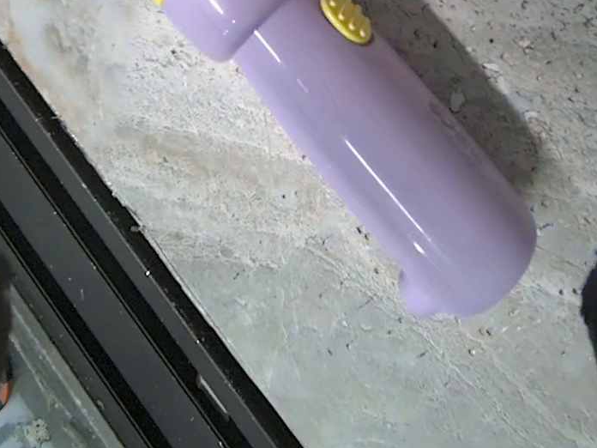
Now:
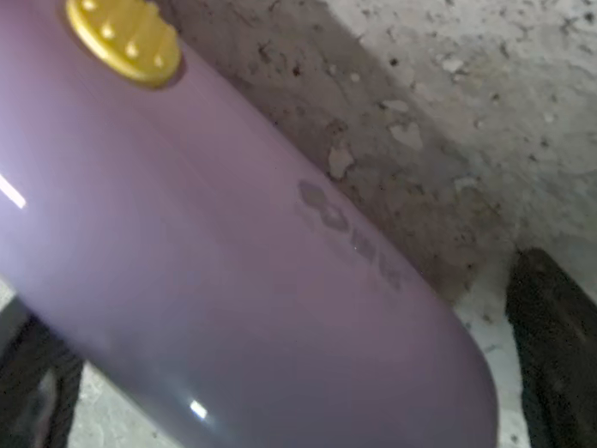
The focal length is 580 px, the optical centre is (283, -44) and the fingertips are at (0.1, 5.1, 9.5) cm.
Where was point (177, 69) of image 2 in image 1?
[370, 38]
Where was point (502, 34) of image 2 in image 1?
[552, 26]
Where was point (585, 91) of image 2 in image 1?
out of view
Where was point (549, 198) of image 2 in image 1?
[579, 124]
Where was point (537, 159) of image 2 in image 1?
[572, 100]
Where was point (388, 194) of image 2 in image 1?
[485, 121]
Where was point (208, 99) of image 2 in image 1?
[385, 55]
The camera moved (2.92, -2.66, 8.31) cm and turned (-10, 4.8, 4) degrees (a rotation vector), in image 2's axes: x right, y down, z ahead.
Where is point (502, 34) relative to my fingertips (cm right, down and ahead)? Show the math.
Match in image 1: (552, 26)
Lens distortion: small
With the camera's turn undone = (552, 26) rotated by (10, -4.8, -4) degrees = (495, -93)
Shift in y = -93 - 34 = -127 px
Pixels from centre = -93 - (-44) = -49 px
Depth = (focal length × move down - pixels from centre × move ahead) / shift = (580 × (-2.66) - (-49) × 8.31) / (-127) = (-1542.8 - (-407.19)) / (-127) = -1135.61 / (-127) = 8.9 cm
Right of the camera = (x - centre x) × depth / focal length = (502 - 283) × 8.9 / 580 = 3.4 cm
Down from the camera = (y - centre y) × depth / focal length = (34 - (-44)) × 8.9 / 580 = 1.2 cm
From the fingertips = (right, down, depth) - fingertips = (3.4, 1.2, 8.9) - (0.1, 5.1, 9.5) = (3.3, -3.9, -0.6) cm
Is that point where the fingertips would close? no
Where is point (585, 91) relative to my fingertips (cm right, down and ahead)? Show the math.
Match in image 1: out of view, so can't triangulate
Depth ≈ 8.5 cm
Right of the camera ≈ 4.4 cm
Down from the camera ≈ 1.8 cm
From the fingertips = (right, down, depth) - fingertips = (4.4, 1.8, 8.5) - (0.1, 5.1, 9.5) = (4.3, -3.3, -1.0) cm
Is that point where the fingertips would close? no
